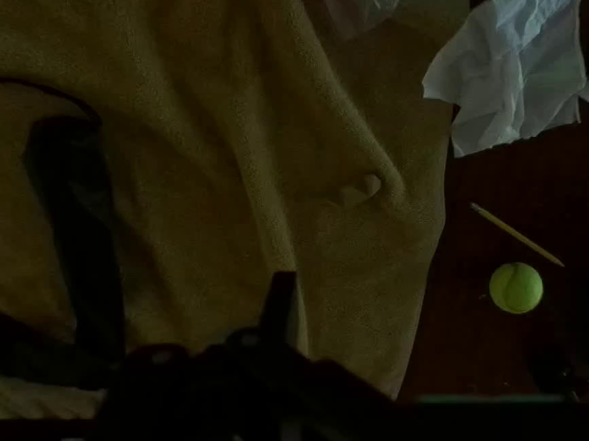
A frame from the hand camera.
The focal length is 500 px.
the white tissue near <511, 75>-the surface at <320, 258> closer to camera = The white tissue near <511, 75>
